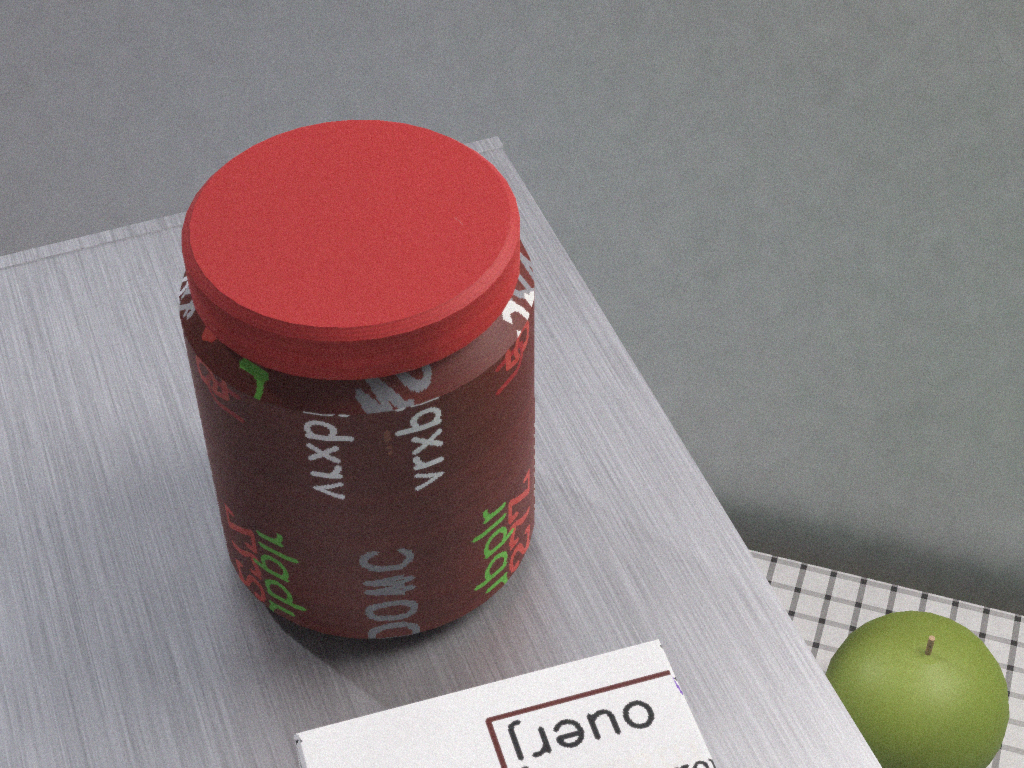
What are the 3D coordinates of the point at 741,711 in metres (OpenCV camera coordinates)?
(0.054, 0.076, 0.404)

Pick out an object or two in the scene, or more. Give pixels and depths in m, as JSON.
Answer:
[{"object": "jar", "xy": [364, 374], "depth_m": 0.353}]

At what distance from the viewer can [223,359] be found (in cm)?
36.5

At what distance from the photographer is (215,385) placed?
0.369 metres

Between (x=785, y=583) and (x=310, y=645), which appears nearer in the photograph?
(x=310, y=645)

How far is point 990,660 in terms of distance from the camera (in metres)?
0.709

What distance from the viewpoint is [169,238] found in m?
0.524

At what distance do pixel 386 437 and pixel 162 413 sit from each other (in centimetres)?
13.0

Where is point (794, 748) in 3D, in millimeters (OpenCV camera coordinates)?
(65, 83, 397)

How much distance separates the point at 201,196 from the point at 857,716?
0.423 metres

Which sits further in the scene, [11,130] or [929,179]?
[11,130]

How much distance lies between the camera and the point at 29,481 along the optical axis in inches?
17.97

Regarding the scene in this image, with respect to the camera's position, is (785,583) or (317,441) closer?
(317,441)

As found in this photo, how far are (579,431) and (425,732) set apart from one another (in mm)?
161

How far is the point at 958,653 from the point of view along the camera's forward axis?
2.299ft

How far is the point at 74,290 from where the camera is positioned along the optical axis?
508mm

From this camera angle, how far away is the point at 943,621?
0.717 metres

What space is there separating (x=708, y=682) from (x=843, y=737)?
3.4 centimetres
